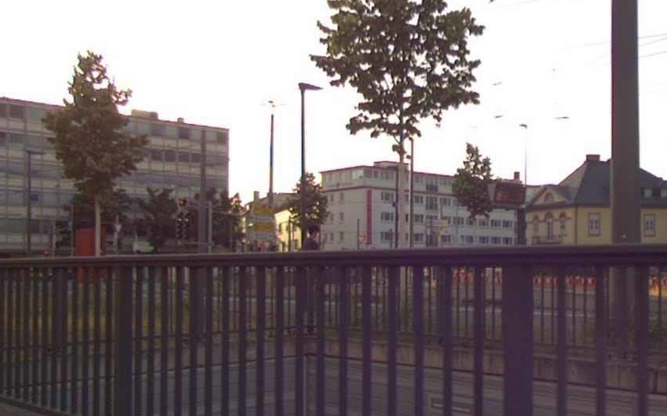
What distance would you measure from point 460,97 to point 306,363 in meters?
4.29

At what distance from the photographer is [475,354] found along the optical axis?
8.80m

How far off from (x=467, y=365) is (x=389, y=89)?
4.89 m

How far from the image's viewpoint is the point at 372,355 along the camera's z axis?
10.0 meters

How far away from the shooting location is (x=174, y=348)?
38.6 ft

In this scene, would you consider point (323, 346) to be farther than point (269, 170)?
No

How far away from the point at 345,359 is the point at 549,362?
3.26m

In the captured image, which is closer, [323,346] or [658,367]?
[658,367]

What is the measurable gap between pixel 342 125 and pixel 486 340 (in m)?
3.94

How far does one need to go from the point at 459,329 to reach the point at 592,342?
1641mm

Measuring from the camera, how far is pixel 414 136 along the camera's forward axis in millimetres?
12304

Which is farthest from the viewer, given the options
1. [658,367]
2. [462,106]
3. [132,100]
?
[132,100]

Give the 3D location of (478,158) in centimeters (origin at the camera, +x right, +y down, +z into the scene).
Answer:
(552, -184, 2932)

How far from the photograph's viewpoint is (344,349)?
1033 cm

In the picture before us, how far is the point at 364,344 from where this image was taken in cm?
1006

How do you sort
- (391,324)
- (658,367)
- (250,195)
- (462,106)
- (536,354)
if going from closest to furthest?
1. (658,367)
2. (536,354)
3. (391,324)
4. (462,106)
5. (250,195)

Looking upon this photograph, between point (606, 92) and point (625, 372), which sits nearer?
point (625, 372)

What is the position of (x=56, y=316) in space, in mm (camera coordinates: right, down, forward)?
(-1594, 622, 4761)

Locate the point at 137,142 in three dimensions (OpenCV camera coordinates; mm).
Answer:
(-4647, -1516, 19693)

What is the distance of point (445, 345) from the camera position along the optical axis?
30.3 ft

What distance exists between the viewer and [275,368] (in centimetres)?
1061

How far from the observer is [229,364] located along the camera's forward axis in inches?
397

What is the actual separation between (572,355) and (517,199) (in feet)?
58.4
